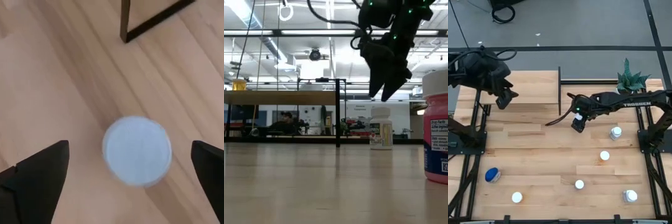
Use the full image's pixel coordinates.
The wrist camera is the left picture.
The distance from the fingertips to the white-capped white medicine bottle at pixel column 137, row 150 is 2cm.
